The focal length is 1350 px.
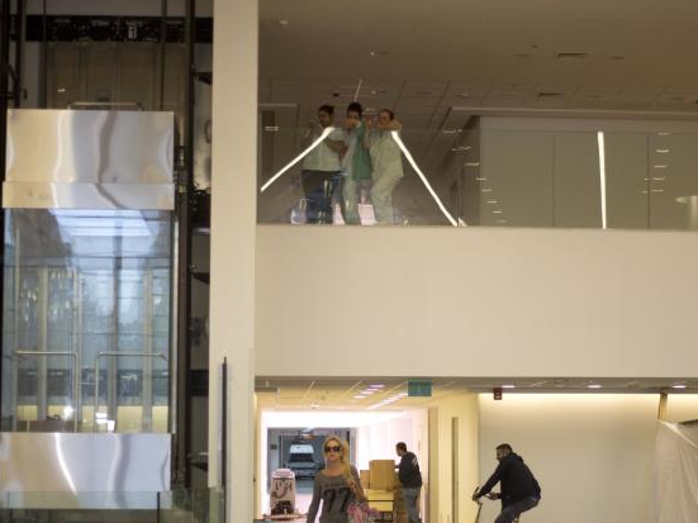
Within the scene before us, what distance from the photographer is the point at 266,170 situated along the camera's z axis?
48.4 feet

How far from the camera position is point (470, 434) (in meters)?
20.2

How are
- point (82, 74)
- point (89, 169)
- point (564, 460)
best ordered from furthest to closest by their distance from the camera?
1. point (564, 460)
2. point (82, 74)
3. point (89, 169)

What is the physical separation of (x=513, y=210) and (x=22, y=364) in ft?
19.8

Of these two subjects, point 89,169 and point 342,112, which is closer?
point 89,169

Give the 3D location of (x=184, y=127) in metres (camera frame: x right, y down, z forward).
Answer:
(-1.61, -1.31, 13.42)

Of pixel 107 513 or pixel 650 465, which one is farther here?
pixel 650 465

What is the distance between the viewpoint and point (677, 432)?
17604mm

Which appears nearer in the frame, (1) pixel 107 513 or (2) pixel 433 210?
(1) pixel 107 513

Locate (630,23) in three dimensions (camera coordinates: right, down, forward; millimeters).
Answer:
(3353, -2840, 16100)

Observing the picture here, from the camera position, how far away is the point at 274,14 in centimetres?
1576

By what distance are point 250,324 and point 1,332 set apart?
2302 mm

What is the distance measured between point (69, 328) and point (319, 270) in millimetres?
3734

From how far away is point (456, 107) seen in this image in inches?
812

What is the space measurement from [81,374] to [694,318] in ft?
23.7

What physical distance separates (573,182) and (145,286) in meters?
5.66

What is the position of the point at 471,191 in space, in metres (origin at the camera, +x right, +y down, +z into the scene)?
(1.38, -0.78, 15.23)

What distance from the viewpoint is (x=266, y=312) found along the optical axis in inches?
578

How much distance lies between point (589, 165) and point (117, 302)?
6125 mm

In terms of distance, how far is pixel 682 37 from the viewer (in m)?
16.7

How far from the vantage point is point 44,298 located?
11708mm

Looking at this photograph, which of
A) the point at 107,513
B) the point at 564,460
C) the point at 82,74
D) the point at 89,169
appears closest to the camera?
the point at 107,513

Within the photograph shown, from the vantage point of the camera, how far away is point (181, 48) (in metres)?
14.7
